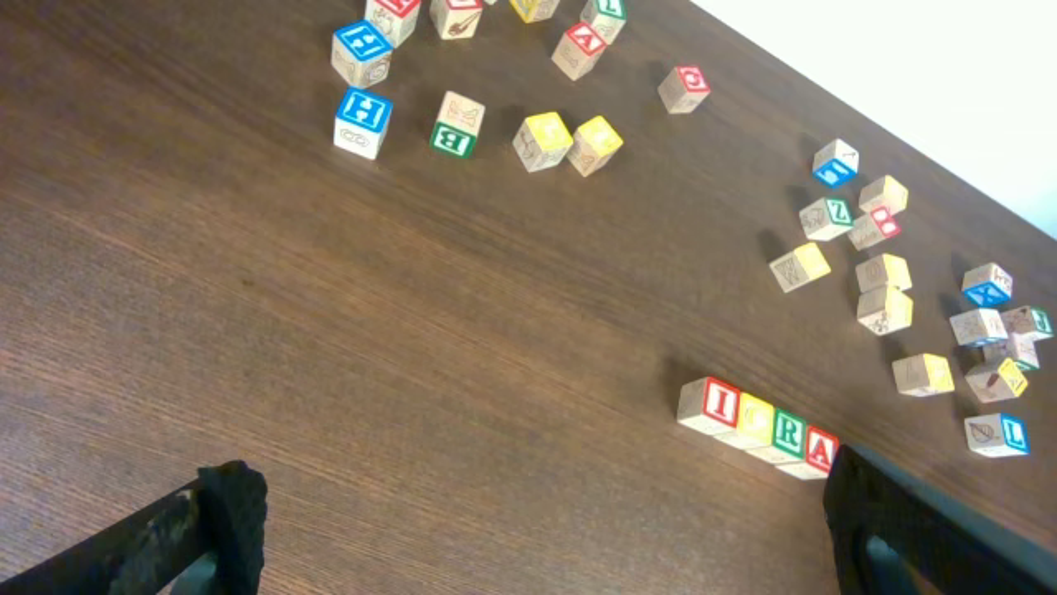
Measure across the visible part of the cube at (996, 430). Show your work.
Real size ≈ 3.9 cm
Edges: (995, 413), (999, 456)
Size in pixels = √((999 − 995)² + (456 − 413)²) = 43 px
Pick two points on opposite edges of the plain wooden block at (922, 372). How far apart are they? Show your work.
Real size ≈ 3.5 cm
Edges: (919, 356), (927, 395)
Size in pixels = √((927 − 919)² + (395 − 356)²) = 40 px
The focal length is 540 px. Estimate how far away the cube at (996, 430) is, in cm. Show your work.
Distance = focal length × real size ÷ size in pixels = 540 × 3.9 ÷ 43 = 49.0 cm
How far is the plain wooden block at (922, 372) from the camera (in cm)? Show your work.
Distance = focal length × real size ÷ size in pixels = 540 × 3.5 ÷ 40 = 47.2 cm
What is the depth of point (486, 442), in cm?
33.4
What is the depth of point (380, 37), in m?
0.374
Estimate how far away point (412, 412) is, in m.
0.323
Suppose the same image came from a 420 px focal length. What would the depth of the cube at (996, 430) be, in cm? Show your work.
Distance = focal length × real size ÷ size in pixels = 420 × 3.9 ÷ 43 = 38.1 cm
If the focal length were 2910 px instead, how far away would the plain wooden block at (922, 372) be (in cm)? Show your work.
Distance = focal length × real size ÷ size in pixels = 2910 × 3.5 ÷ 40 = 254.6 cm
